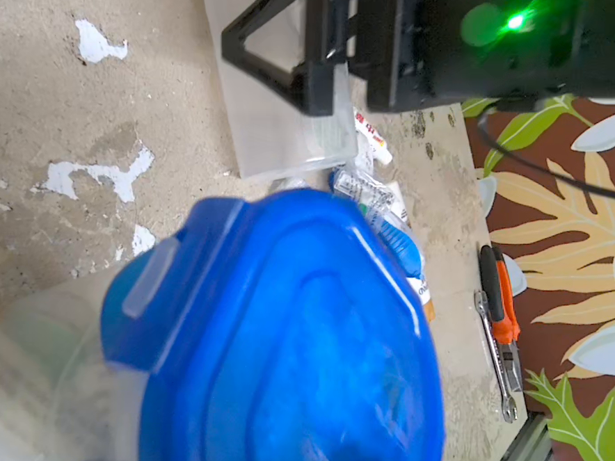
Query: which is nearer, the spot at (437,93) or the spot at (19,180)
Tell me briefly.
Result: the spot at (19,180)
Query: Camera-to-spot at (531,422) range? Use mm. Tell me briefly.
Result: I'd say 682mm.
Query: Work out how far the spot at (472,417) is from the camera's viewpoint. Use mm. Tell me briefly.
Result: The depth is 520mm.
